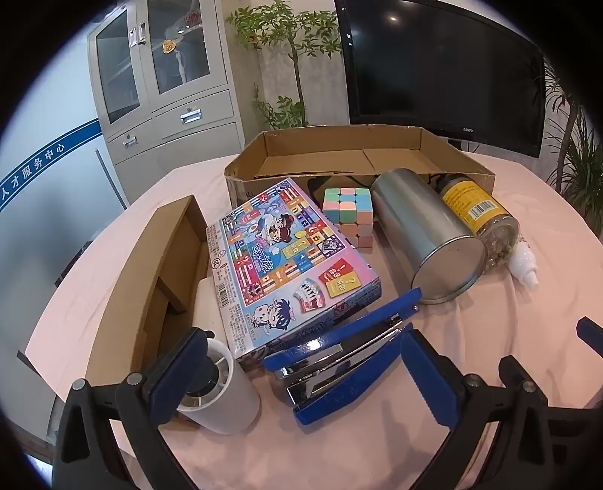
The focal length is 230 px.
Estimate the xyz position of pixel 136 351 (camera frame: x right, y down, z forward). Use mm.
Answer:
(-108, 61, 114)

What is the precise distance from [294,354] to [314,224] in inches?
4.65

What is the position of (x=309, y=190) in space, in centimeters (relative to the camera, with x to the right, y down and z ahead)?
(1.0, -8.4, 28.5)

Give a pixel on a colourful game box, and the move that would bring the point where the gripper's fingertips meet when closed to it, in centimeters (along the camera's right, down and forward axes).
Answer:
(286, 256), offset (-1.3, -3.5, 6.5)

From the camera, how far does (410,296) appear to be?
6.08 inches

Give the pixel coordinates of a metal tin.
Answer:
[430, 234]

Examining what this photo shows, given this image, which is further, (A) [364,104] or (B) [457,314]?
(A) [364,104]

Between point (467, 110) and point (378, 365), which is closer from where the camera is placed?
point (378, 365)

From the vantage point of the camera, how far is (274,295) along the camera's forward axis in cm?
17.5

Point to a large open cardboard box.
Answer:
[362,151]

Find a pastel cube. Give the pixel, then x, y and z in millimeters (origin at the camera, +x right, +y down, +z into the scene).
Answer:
(349,215), at (50, -45, 241)

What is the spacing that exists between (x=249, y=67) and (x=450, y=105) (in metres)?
0.898

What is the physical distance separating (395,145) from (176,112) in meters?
0.916

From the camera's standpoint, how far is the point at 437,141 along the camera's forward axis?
416 mm

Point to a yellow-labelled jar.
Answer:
[479, 215]

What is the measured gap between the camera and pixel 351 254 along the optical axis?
0.173 m

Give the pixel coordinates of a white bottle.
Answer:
(524, 264)

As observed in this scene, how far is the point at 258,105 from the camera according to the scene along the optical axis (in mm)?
925

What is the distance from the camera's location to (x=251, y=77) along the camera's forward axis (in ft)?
2.673

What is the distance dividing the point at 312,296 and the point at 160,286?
0.139 meters

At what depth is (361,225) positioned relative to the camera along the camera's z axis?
0.808ft

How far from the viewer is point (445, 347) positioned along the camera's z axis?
0.535 ft

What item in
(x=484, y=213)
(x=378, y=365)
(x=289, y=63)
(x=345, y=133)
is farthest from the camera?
(x=289, y=63)
